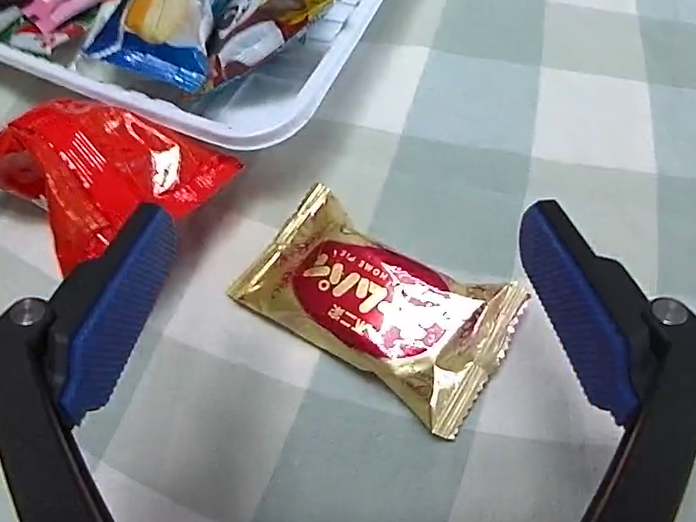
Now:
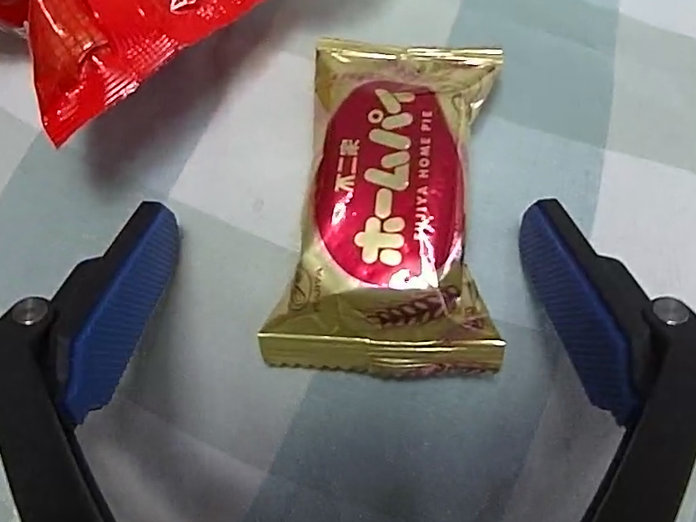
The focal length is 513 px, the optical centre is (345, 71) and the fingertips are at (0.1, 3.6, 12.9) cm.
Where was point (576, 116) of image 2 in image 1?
[488, 256]
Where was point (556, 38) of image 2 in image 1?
[473, 189]
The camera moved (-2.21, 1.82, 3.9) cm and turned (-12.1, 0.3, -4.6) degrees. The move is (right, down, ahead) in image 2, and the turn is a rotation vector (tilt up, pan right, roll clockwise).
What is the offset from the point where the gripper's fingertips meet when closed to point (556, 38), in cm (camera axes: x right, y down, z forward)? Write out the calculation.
Match in image 1: (473, 189)
Lens distortion: too large to triangulate
Depth ~ 15.2 cm
Right of the camera ~ 6.6 cm
Down from the camera ~ -1.0 cm
From the fingertips = (right, down, depth) - fingertips = (6.6, -1.0, 15.2) - (0.1, 3.6, 12.9) = (6.5, -4.6, 2.3) cm
Between the fingers? no
